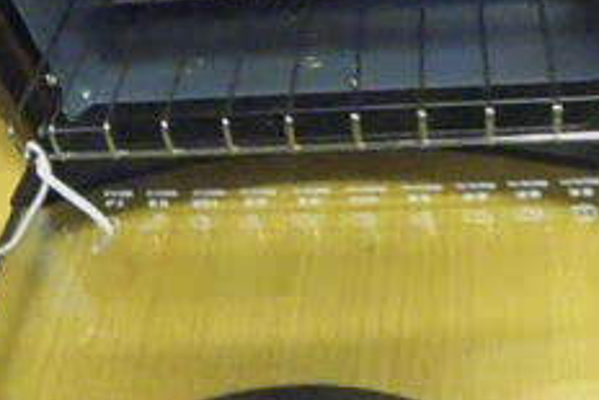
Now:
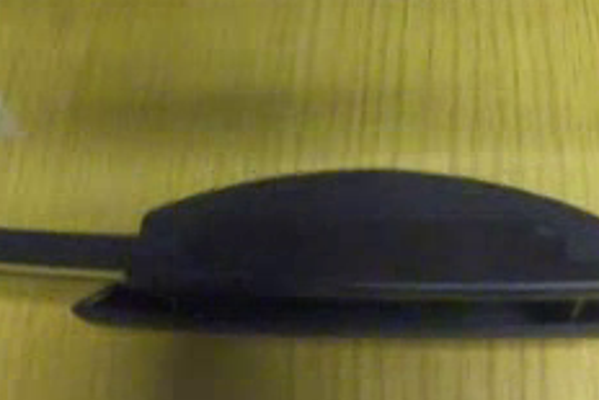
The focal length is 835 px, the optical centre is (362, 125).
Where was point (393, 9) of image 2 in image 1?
[361, 261]
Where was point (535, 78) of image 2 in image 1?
[455, 310]
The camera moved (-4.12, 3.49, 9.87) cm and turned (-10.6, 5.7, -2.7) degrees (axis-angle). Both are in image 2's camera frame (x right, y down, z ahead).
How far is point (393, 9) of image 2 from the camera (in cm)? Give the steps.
Match in image 1: (361, 261)
Lens distortion: too large to triangulate
Estimated depth: about 21.5 cm
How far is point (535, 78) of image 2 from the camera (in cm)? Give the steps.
Match in image 1: (455, 310)
Lens distortion: too large to triangulate
Estimated depth: about 20.2 cm
